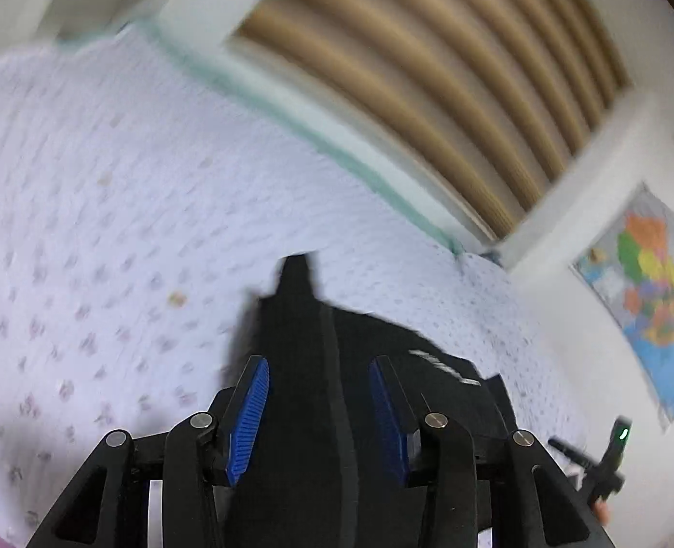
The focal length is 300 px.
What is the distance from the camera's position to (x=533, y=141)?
102.6 cm

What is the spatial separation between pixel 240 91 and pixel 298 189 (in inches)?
19.26

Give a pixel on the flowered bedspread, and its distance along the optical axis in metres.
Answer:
(87, 244), 0.257 metres

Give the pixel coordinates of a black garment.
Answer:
(430, 389)

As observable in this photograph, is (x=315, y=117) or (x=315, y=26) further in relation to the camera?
(x=315, y=117)

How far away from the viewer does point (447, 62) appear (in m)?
0.84

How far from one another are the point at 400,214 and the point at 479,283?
17.07 inches

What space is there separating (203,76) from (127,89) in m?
0.35

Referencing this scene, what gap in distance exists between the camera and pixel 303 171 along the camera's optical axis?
82.4 centimetres

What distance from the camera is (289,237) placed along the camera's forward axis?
1.886ft

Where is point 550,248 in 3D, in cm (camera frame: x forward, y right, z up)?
(121.2, 104.9, 13.5)

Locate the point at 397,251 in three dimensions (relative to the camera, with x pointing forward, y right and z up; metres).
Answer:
(0.923, 0.187, 0.069)

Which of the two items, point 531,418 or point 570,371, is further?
point 570,371

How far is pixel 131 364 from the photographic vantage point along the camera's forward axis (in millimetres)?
215

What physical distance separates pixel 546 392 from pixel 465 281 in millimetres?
563

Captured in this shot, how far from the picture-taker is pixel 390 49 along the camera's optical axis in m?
0.81

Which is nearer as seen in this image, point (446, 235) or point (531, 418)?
point (531, 418)

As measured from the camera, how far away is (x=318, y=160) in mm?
955

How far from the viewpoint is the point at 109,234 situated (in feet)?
0.95

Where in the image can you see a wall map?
(656, 302)
